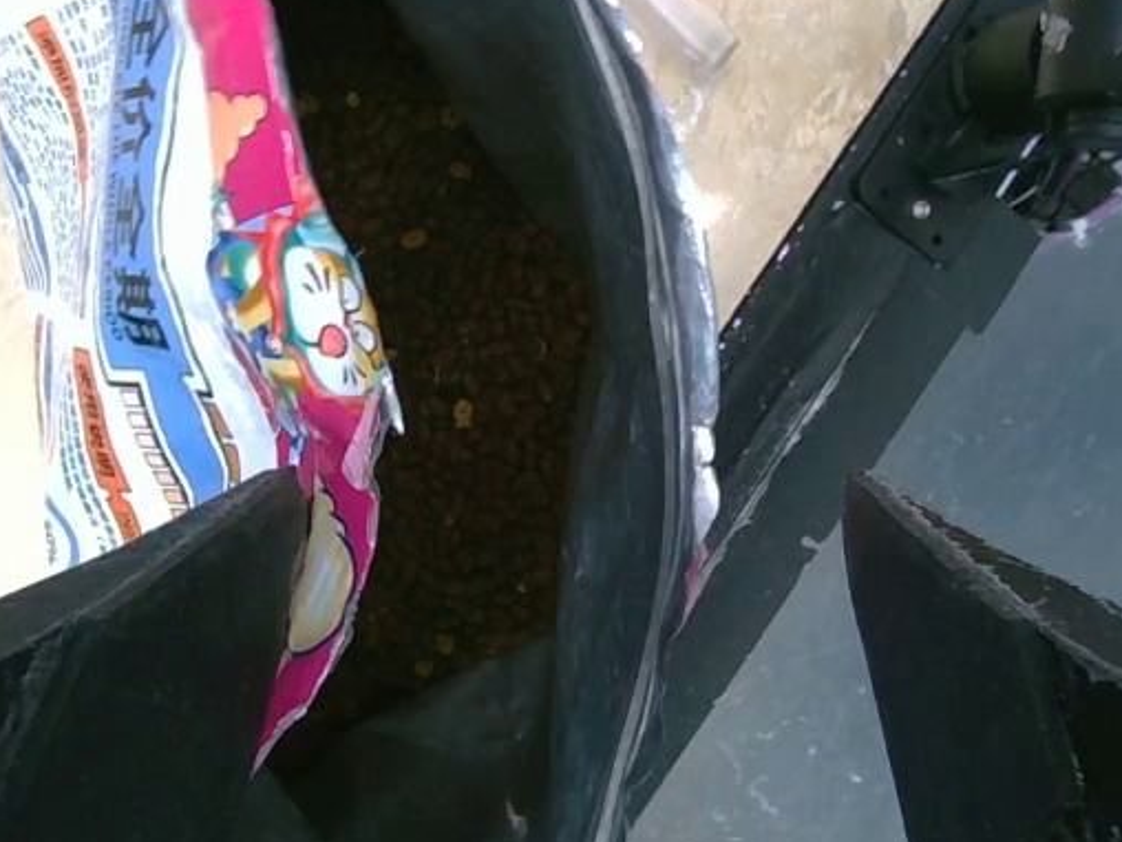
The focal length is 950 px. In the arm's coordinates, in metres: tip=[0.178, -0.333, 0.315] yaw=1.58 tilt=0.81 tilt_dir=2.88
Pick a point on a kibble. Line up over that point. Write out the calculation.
Kibble: pixel (480, 325)
Spot straight below the gripper: (446, 369)
Error right in the picture ≈ 0.012 m
Error up in the picture ≈ 0.014 m
Picture right, in the arm's axes = (cos(yaw), sin(yaw)) = (cos(1.58), sin(1.58)) = (-0.009, 1.000)
Picture up, in the arm's axes = (-sin(yaw), cos(yaw)) = (-1.000, -0.009)
Move = error right * picture right + error up * picture up = 0.012 * (-0.009, 1.000) + 0.014 * (-1.000, -0.009) = (-0.014, 0.012) m
Target = tip + move = (0.178, -0.333) + (-0.014, 0.012) = (0.164, -0.321) m
Distance to move = sqrt((-0.014)^2 + 0.012^2) = 0.018 m
Lined up before the move (within 0.02 m)? 0.018 < 0.02, so yes
